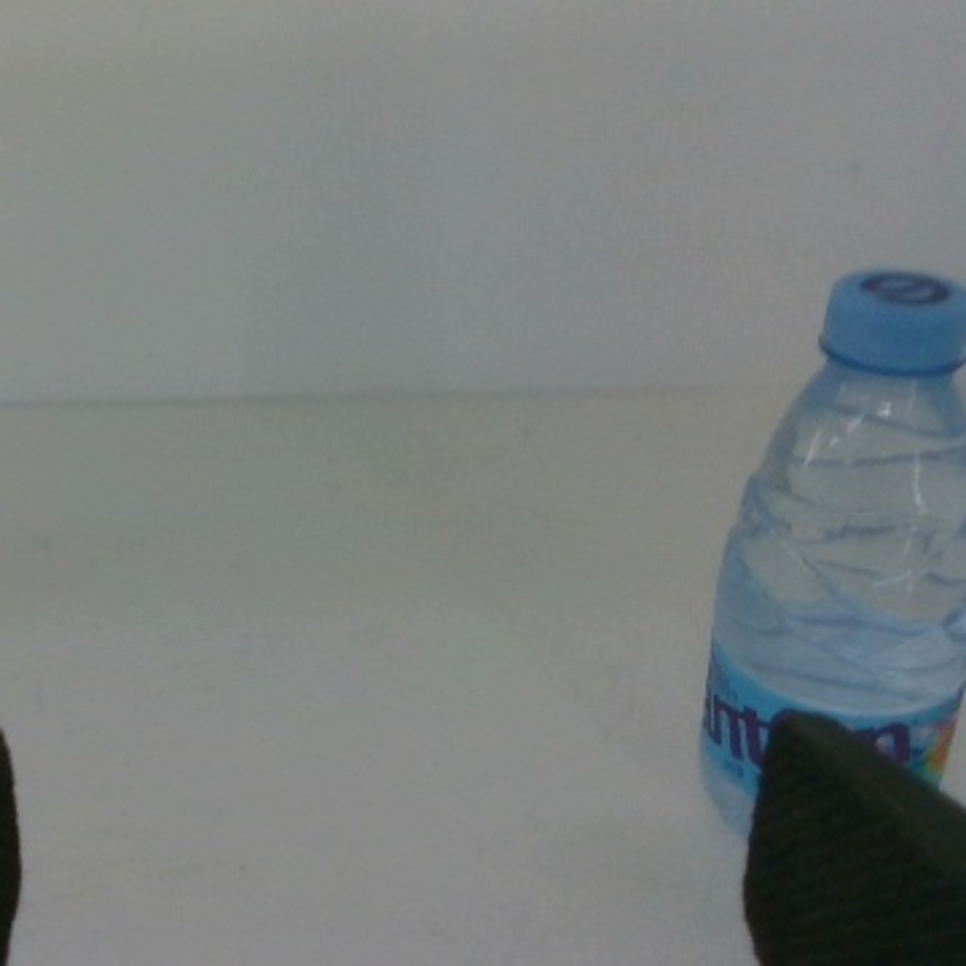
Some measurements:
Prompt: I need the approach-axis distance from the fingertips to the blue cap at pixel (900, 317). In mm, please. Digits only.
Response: 166

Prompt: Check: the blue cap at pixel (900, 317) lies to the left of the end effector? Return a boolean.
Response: false

